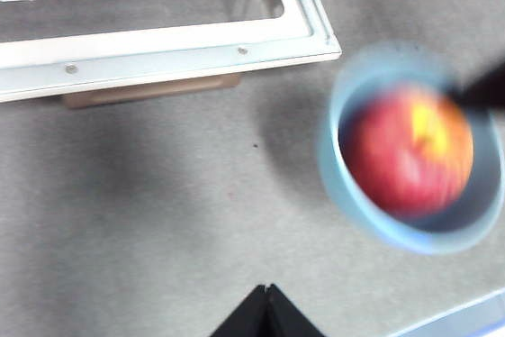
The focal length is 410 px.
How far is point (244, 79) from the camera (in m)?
0.360
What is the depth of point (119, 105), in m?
0.320
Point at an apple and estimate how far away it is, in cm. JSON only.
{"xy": [409, 152], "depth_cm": 27.0}
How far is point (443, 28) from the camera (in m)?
0.447
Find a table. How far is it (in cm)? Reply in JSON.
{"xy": [151, 232], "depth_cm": 30.1}
